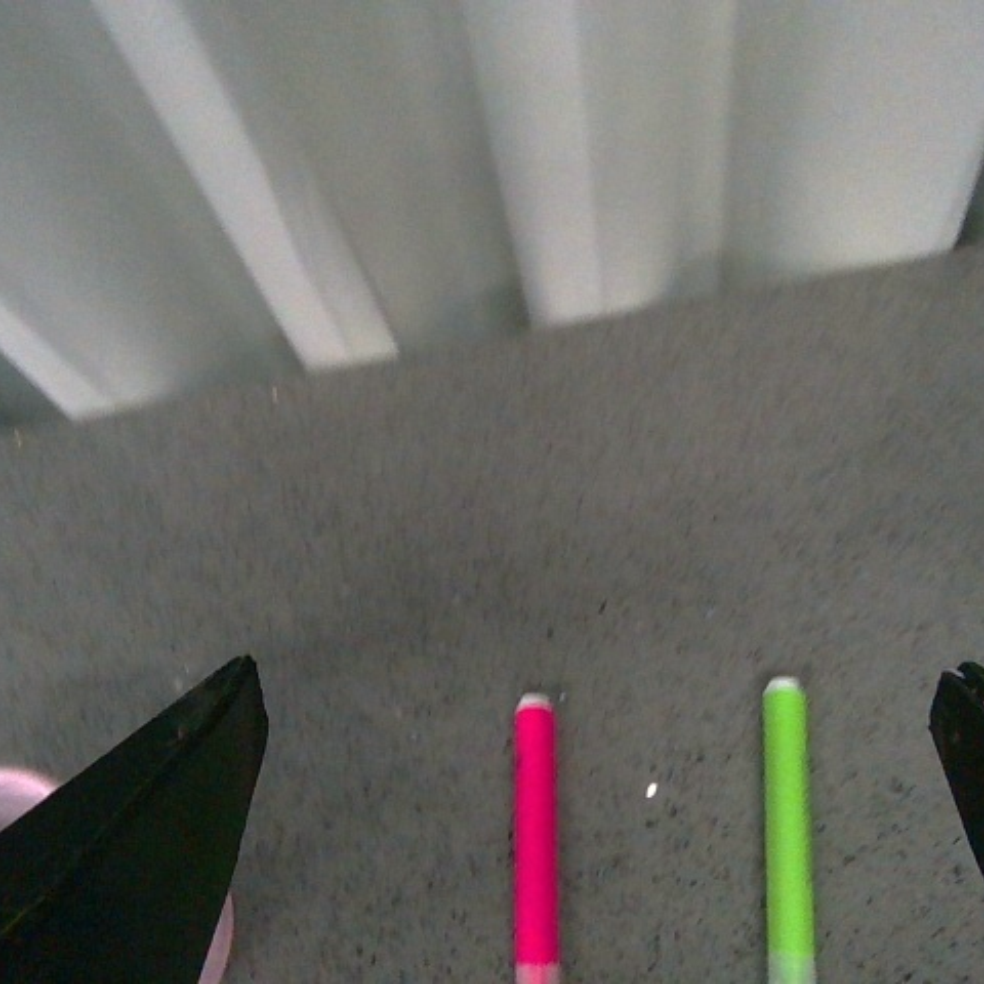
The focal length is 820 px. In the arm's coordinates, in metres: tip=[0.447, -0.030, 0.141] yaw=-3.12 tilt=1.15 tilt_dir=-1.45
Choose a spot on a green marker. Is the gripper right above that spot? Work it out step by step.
Green marker: at (792, 948)
Where the gripper would land: (667, 944)
Gap right in the picture: about 0.042 m
Gap up in the picture: about -0.003 m
Picture right, in the arm's axes = (cos(yaw), sin(yaw)) = (cos(-3.12), sin(-3.12)) = (-1.000, -0.022)
Picture up, in the arm's axes = (-sin(yaw), cos(yaw)) = (0.022, -1.000)
Move = gap right * picture right + gap up * picture up = 0.042 * (-1.000, -0.022) + (-0.003) * (0.022, -1.000) = (-0.042, 0.002) m
Goal = tip + move = (0.447, -0.030) + (-0.042, 0.002) = (0.405, -0.028) m
Length of the move = sqrt((-0.042)^2 + 0.002^2) = 0.042 m
Lined up (within 0.02 m)? 0.042 >= 0.02, so no
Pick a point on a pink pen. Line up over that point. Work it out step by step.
Pink pen: at (538, 743)
Where the gripper would land: (667, 944)
Gap right in the picture: about -0.043 m
Gap up in the picture: about 0.071 m
Picture right, in the arm's axes = (cos(yaw), sin(yaw)) = (cos(-3.12), sin(-3.12)) = (-1.000, -0.022)
Picture up, in the arm's axes = (-sin(yaw), cos(yaw)) = (0.022, -1.000)
Move = gap right * picture right + gap up * picture up = -0.043 * (-1.000, -0.022) + 0.071 * (0.022, -1.000) = (0.045, -0.070) m
Goal = tip + move = (0.447, -0.030) + (0.045, -0.070) = (0.492, -0.100) m
Length of the move = sqrt(0.045^2 + (-0.070)^2) = 0.083 m
Lined up to begin with (within 0.02 m)? 0.083 >= 0.02, so no
